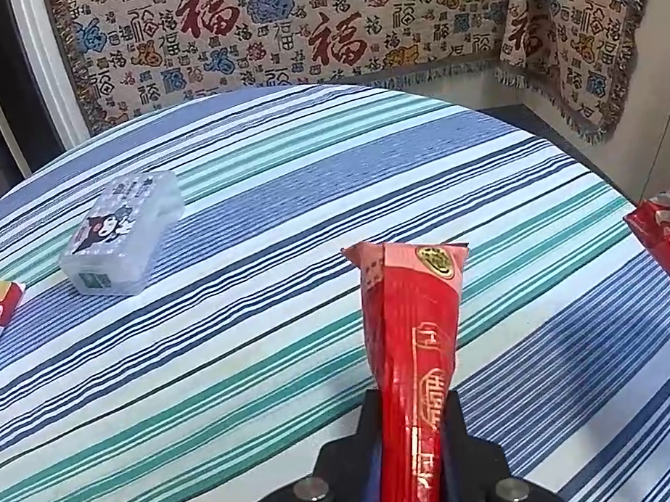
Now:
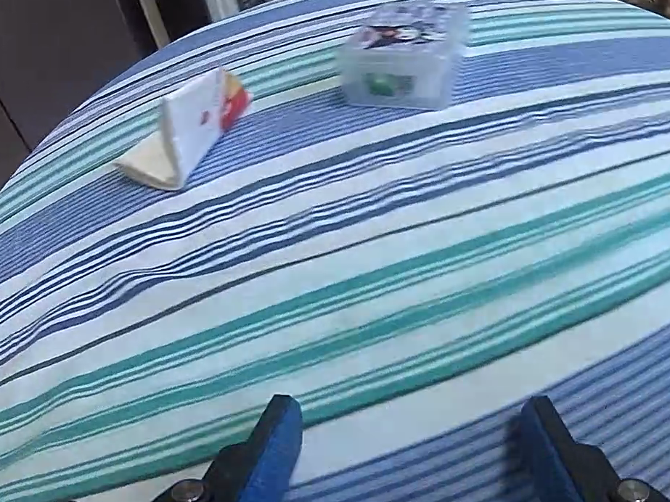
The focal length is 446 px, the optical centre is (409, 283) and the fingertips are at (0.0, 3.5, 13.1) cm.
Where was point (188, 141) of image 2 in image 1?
out of view
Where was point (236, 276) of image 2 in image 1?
[8, 456]
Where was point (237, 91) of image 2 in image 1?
[6, 292]
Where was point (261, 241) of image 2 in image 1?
[18, 430]
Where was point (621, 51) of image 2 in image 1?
[339, 169]
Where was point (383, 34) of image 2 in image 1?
[92, 229]
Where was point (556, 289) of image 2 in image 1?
[175, 467]
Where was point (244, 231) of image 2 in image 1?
[10, 420]
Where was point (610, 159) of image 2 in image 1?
[256, 329]
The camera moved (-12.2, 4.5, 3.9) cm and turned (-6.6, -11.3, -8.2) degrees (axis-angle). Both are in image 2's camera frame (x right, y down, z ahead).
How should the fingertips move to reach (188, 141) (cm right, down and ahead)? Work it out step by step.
Match in image 1: out of view, so can't triangulate
Depth by eye ≈ 17.3 cm
Right of the camera ≈ -9.8 cm
Down from the camera ≈ -6.3 cm
Offset = (right, down, depth) − fingertips = (-9.8, -6.3, 17.3) − (0.0, 3.5, 13.1) = (-9.8, -9.8, 4.2) cm
Would closing now pinch that exact spot? no
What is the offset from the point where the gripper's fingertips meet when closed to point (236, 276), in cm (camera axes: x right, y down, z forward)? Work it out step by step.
Match in image 1: (8, 456)
Lens distortion: too large to triangulate
Depth by eye ≈ 15.2 cm
Right of the camera ≈ -6.2 cm
Down from the camera ≈ -0.3 cm
Offset = (right, down, depth) − fingertips = (-6.2, -0.3, 15.2) − (0.0, 3.5, 13.1) = (-6.2, -3.8, 2.1) cm
Would closing now pinch that exact spot? no
